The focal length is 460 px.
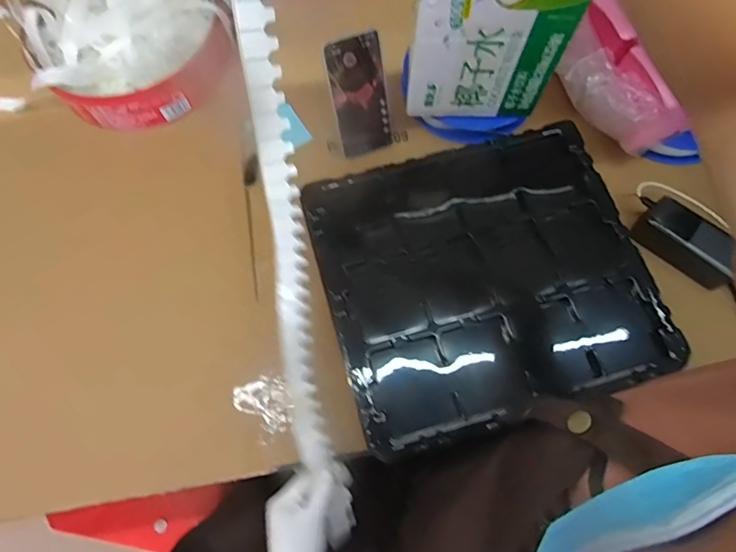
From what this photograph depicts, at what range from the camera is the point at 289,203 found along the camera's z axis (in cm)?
43.1

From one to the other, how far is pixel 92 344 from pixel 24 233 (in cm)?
17.9

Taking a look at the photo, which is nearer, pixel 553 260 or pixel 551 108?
pixel 553 260

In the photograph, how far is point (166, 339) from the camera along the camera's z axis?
71.7 centimetres

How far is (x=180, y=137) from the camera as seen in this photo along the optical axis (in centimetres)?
73.8

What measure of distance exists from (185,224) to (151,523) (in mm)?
504

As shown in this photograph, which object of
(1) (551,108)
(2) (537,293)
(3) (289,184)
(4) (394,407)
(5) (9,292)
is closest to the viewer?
(3) (289,184)

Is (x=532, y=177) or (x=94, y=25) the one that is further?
(x=94, y=25)

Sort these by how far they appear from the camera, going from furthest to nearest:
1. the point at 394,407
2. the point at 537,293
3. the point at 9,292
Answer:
the point at 9,292 > the point at 537,293 > the point at 394,407

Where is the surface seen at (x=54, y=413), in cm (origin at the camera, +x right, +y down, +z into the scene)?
(-41.5, 18.2, 61.0)

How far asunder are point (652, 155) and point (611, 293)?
0.299 meters

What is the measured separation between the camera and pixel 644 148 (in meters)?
0.700

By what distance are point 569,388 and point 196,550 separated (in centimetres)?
51.8

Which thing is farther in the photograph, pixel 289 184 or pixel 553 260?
pixel 553 260

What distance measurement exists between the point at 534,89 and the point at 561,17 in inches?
4.39

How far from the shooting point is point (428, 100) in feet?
2.088

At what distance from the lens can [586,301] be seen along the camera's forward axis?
0.545m

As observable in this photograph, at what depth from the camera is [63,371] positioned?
0.635 meters

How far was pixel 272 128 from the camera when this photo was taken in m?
0.387

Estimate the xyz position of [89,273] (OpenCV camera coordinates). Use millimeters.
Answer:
(-414, -4, 685)

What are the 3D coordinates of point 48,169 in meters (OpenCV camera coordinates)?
(-0.461, -0.153, 0.664)

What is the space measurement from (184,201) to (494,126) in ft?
1.644

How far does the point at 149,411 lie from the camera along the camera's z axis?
2.218 feet
